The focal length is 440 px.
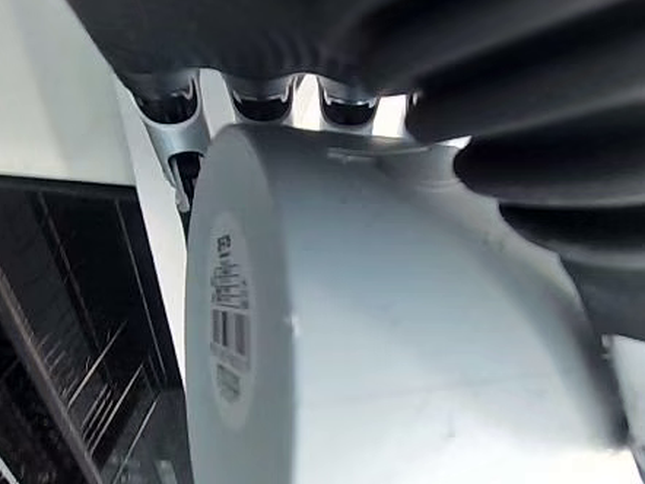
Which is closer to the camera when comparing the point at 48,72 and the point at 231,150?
the point at 231,150

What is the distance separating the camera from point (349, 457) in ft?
0.219

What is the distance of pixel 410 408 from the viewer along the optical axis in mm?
69

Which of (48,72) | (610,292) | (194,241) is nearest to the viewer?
(610,292)

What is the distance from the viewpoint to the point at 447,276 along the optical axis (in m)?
0.077

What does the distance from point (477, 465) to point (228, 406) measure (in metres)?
0.051

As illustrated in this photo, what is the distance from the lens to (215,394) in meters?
0.102

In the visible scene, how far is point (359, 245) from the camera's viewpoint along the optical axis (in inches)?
3.02

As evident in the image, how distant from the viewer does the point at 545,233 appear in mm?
65

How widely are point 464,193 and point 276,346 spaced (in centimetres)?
4.5

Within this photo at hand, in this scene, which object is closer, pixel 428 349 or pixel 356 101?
pixel 428 349

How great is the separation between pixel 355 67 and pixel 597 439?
0.078m

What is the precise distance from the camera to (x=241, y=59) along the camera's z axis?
0.254ft

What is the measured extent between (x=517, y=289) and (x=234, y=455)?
0.208 feet

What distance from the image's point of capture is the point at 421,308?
7.4 cm

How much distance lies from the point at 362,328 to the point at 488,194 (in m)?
0.030

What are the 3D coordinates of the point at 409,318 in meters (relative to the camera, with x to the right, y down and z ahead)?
(0.015, 0.013, 0.073)

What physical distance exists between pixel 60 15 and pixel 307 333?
128 millimetres

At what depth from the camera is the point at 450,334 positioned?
0.241 feet

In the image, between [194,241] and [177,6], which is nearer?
[177,6]

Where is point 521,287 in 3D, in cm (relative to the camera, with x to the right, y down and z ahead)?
(3.7, 0.8, 7.8)

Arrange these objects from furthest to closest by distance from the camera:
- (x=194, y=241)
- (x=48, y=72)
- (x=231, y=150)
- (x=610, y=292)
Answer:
(x=48, y=72)
(x=194, y=241)
(x=231, y=150)
(x=610, y=292)

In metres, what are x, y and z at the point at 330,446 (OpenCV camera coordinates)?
(0.001, 0.031, 0.067)
